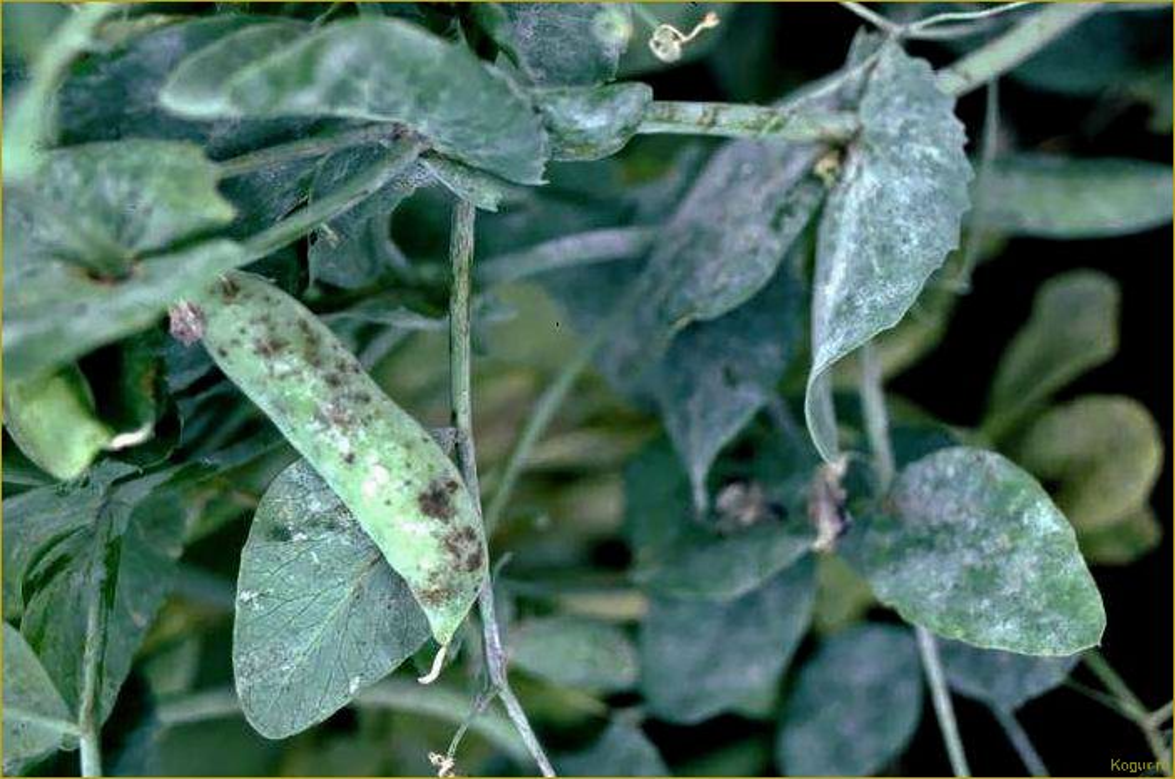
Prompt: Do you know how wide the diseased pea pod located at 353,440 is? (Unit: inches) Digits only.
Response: 0.6

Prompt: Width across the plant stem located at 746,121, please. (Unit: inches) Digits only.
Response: 0.2

